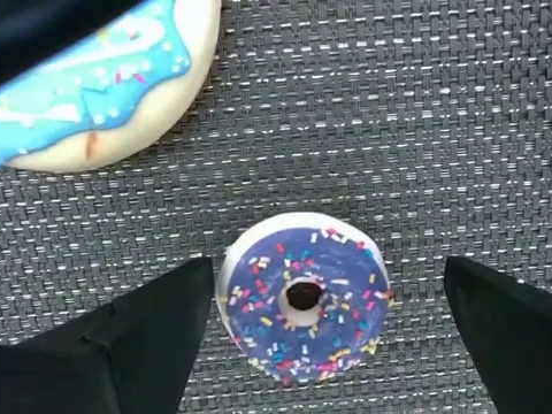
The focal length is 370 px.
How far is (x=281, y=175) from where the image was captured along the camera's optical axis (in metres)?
0.110

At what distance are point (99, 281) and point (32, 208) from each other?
29 mm

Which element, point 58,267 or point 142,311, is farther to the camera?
point 58,267

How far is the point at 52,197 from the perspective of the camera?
114 millimetres

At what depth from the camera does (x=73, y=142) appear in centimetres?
8.4

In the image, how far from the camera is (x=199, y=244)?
11.6cm

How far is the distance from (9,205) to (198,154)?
0.194 ft

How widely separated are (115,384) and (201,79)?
65 mm

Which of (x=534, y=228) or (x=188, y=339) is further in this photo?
(x=534, y=228)

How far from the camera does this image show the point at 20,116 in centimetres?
8.1

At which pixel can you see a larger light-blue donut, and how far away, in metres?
[100,79], 0.079 metres

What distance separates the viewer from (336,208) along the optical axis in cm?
11.2

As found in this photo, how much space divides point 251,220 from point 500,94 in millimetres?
81

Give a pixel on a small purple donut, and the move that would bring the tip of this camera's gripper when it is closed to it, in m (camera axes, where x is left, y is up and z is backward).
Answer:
[304, 294], offset (0.009, -0.004, 0.006)

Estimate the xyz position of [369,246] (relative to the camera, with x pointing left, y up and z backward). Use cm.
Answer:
(-2.6, -1.1, -10.1)

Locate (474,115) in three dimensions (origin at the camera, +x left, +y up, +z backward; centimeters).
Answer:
(-5.7, 2.6, -10.4)

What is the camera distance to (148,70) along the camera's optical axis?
0.079m

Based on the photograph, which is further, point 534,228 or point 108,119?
point 534,228

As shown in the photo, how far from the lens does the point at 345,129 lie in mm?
106
